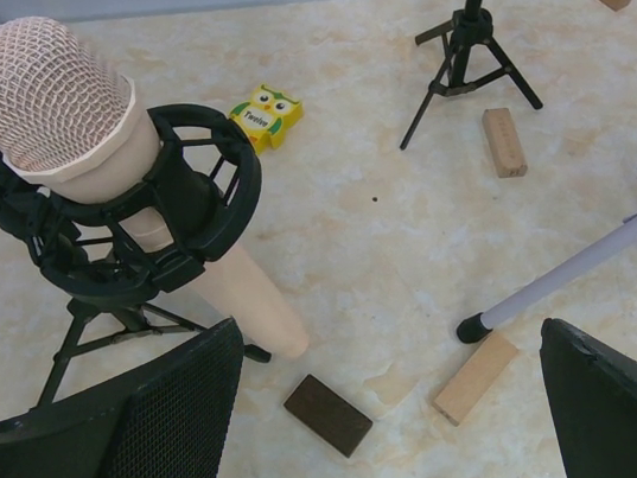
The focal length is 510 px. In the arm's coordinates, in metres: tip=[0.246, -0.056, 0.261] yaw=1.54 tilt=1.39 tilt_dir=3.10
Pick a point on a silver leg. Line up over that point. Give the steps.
Silver leg: pixel (528, 294)
Where the gripper would land: (377, 465)
Offset right in the image ≈ 0.104 m
Offset up in the image ≈ 0.105 m
Image right, in the arm's axes = (cos(yaw), sin(yaw)) = (cos(1.54), sin(1.54)) = (0.031, 1.000)
Image up, in the arm's axes = (-sin(yaw), cos(yaw)) = (-1.000, 0.031)
Move = offset right × image right + offset up × image up = 0.104 × (0.031, 1.000) + 0.105 × (-1.000, 0.031) = (-0.102, 0.107) m
Goal = tip + move = (0.246, -0.056) + (-0.102, 0.107) = (0.144, 0.051) m
Length of the move = √((-0.102)² + 0.107²) = 0.148 m
Lined up before moving (within 0.02 m)? 0.148 ≥ 0.02, so no
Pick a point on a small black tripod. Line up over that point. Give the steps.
Small black tripod: pixel (472, 27)
Where the gripper would land: (377, 465)
Offset right in the image ≈ 0.077 m
Offset up in the image ≈ 0.347 m
Image right, in the arm's axes = (cos(yaw), sin(yaw)) = (cos(1.54), sin(1.54)) = (0.031, 1.000)
Image up, in the arm's axes = (-sin(yaw), cos(yaw)) = (-1.000, 0.031)
Move = offset right × image right + offset up × image up = 0.077 × (0.031, 1.000) + 0.347 × (-1.000, 0.031) = (-0.345, 0.088) m
Goal = tip + move = (0.246, -0.056) + (-0.345, 0.088) = (-0.099, 0.032) m
Length of the move = √((-0.345)² + 0.088²) = 0.356 m
Lined up before moving (within 0.02 m)? 0.356 ≥ 0.02, so no
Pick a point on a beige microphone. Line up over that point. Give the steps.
Beige microphone: pixel (45, 99)
Where the gripper would land: (377, 465)
Offset right in the image ≈ -0.105 m
Offset up in the image ≈ 0.063 m
Image right, in the arm's axes = (cos(yaw), sin(yaw)) = (cos(1.54), sin(1.54)) = (0.031, 1.000)
Image up, in the arm's axes = (-sin(yaw), cos(yaw)) = (-1.000, 0.031)
Move = offset right × image right + offset up × image up = -0.105 × (0.031, 1.000) + 0.063 × (-1.000, 0.031) = (-0.066, -0.103) m
Goal = tip + move = (0.246, -0.056) + (-0.066, -0.103) = (0.180, -0.159) m
Length of the move = √((-0.066)² + (-0.103)²) = 0.122 m
Lined up before moving (within 0.02 m)? 0.122 ≥ 0.02, so no
